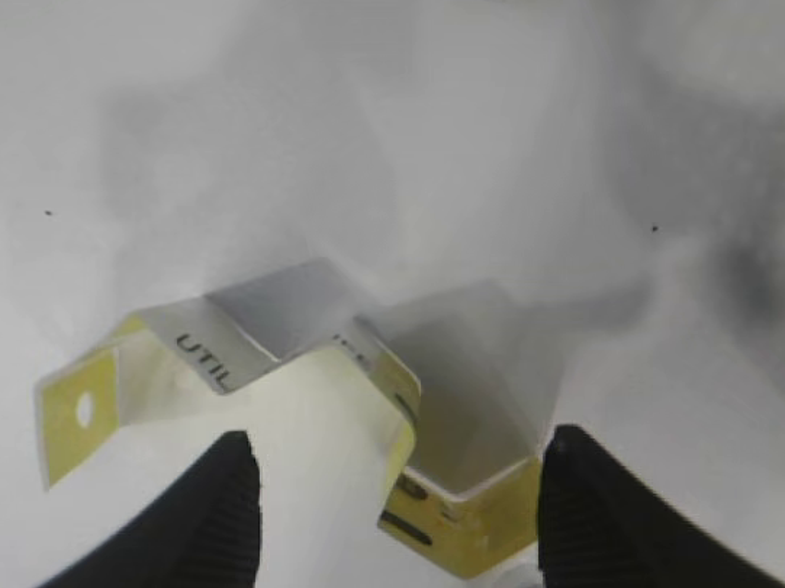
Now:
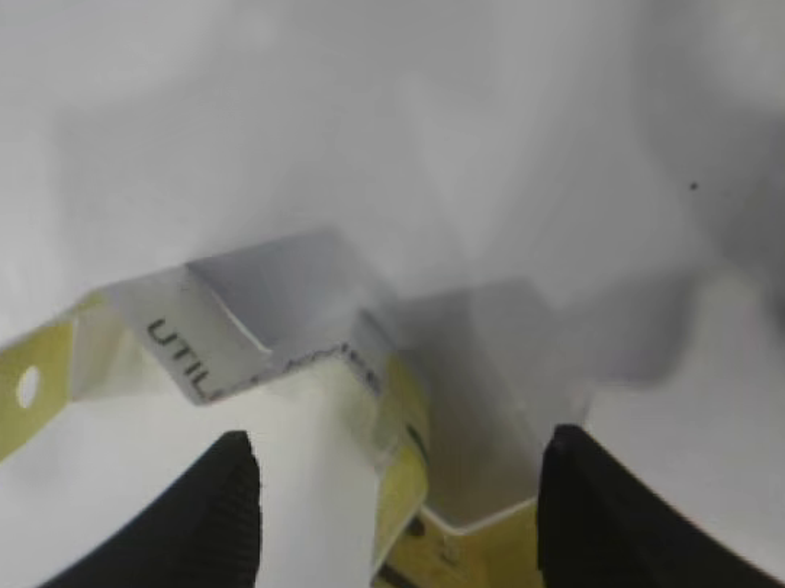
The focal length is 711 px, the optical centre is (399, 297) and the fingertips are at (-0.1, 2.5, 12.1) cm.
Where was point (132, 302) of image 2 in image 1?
[162, 323]
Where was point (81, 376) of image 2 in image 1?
[126, 401]
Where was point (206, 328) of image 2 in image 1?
[225, 341]
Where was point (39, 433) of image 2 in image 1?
[100, 449]
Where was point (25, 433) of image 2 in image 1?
[87, 448]
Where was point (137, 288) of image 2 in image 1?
[165, 312]
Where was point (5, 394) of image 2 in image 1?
[66, 413]
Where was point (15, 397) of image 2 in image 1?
[75, 416]
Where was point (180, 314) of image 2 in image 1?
[202, 330]
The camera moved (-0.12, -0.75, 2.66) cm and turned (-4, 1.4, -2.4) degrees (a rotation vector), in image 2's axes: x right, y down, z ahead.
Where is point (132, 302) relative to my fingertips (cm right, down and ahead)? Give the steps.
Match in image 1: (162, 323)
Lens distortion: small
With the camera's turn undone = (162, 323) rotated by (4, -1.4, 2.4) degrees = (143, 263)
Disparity in y = 263 − 302 = -39 px
Pixels from centre = 263 − 297 = -34 px
Depth = (focal length × move down − pixels from centre × move ahead) ÷ disparity = (711 × (-0.75) − (-34) × 2.66) ÷ (-39) = (-533.25 − (-90.44)) ÷ (-39) = -442.81 ÷ (-39) = 11.4 cm
Right of the camera = (x − centre x) × depth ÷ focal length = (132 − 399) × 11.4 ÷ 711 = -4.3 cm
Down from the camera = (y − centre y) × depth ÷ focal length = (302 − 297) × 11.4 ÷ 711 = 0.1 cm
From the fingertips = (right, down, depth) − fingertips = (-4.3, 0.1, 11.4) − (-0.1, 2.5, 12.1) = (-4.2, -2.4, -0.7) cm
Would closing now pinch that exact spot? no
